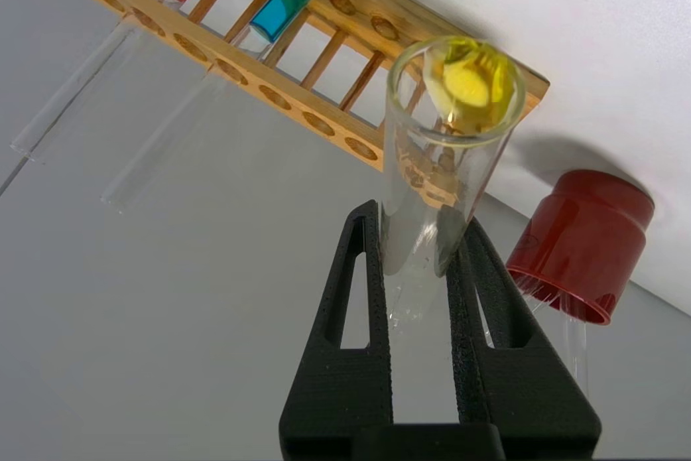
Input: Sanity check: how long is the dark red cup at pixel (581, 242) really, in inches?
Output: Around 4.4 inches long.
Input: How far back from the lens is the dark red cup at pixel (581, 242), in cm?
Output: The dark red cup at pixel (581, 242) sits about 28.5 centimeters away.
